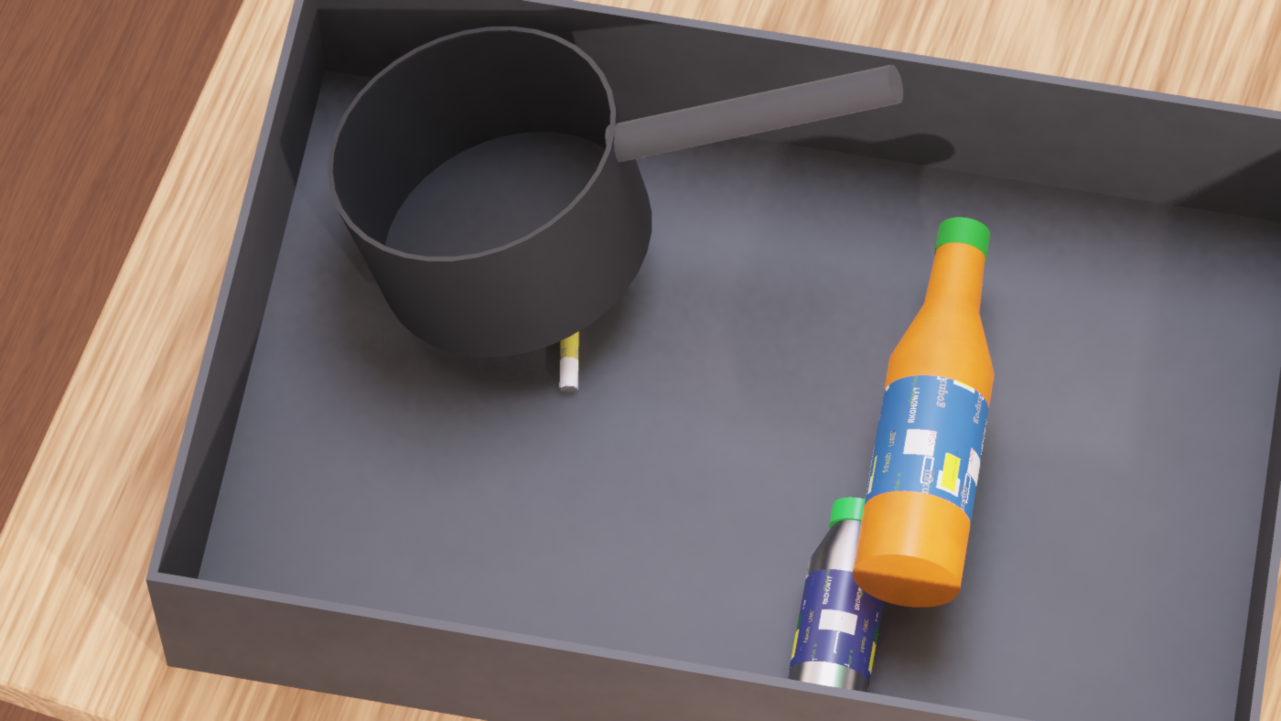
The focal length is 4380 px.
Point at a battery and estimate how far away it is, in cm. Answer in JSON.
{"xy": [569, 363], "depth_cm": 253.5}
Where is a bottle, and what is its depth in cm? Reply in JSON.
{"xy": [931, 435], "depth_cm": 242.7}
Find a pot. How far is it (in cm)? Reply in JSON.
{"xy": [511, 166], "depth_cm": 258.6}
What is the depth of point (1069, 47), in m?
2.647
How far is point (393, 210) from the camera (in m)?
2.583
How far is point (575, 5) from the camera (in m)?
2.520
